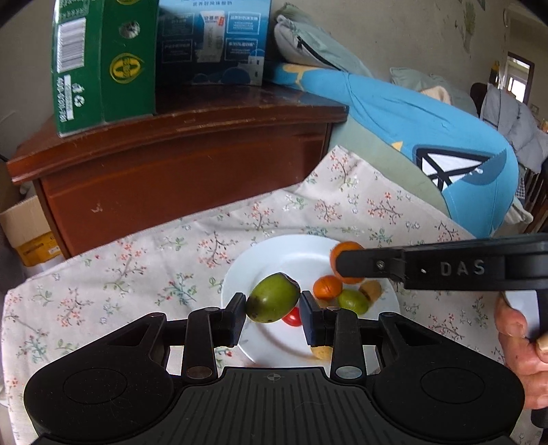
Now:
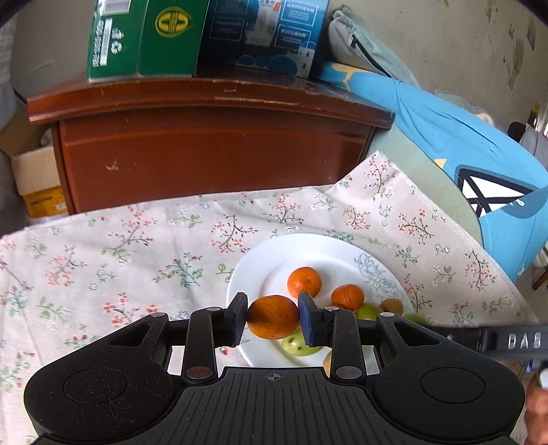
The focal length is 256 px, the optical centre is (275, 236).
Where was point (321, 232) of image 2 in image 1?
[296, 231]
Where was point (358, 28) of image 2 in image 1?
[302, 29]
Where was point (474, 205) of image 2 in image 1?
[435, 180]
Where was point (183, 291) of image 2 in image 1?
[183, 308]
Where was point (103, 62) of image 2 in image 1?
[70, 117]
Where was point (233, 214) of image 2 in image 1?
[214, 230]
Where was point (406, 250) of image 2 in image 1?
[379, 232]
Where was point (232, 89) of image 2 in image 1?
[191, 119]
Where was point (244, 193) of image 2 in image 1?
[220, 208]
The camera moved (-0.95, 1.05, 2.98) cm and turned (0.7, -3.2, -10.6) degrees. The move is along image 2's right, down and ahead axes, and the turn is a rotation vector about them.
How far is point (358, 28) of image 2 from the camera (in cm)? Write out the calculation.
Same point in image 1: (302, 29)
Lens distortion: too large to triangulate
Depth ~ 32.6 cm
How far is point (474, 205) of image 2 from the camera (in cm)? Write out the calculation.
Same point in image 1: (435, 180)
Lens distortion: too large to triangulate
Depth ~ 25.4 cm
